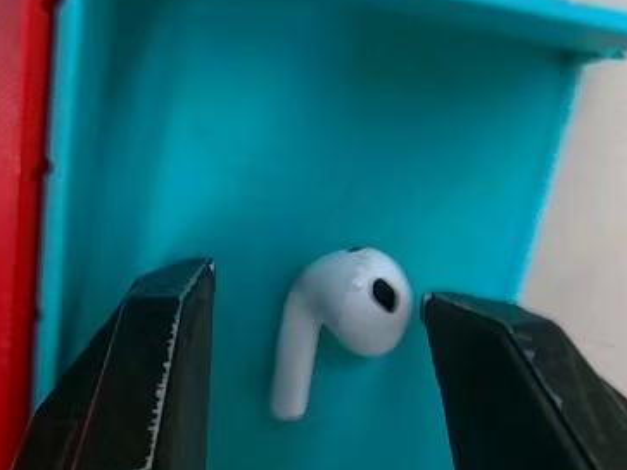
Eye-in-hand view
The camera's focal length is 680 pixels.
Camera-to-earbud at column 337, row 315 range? The camera is 3.9 inches from the earbud at column 337, row 315.
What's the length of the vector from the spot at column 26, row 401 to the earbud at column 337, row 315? The distance is about 1.8 inches.
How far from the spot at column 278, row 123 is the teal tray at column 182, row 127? The distance is about 0.6 inches.
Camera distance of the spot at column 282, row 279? It's about 4.2 inches away.
